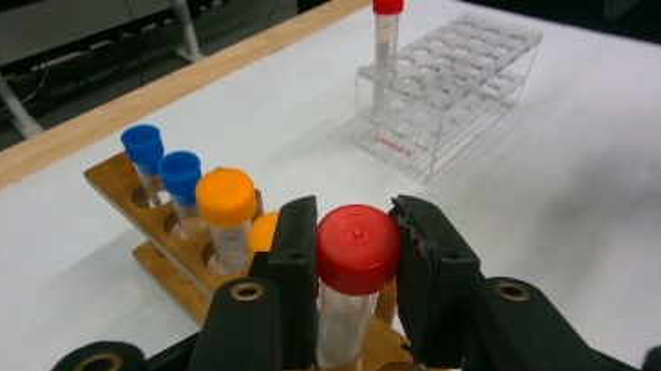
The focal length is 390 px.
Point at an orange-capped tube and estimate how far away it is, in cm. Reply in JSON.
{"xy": [227, 203], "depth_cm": 13.7}
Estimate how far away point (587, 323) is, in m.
0.234
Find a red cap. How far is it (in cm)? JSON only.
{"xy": [357, 232], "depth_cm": 8.5}
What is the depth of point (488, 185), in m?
0.318
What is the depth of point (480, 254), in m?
0.271
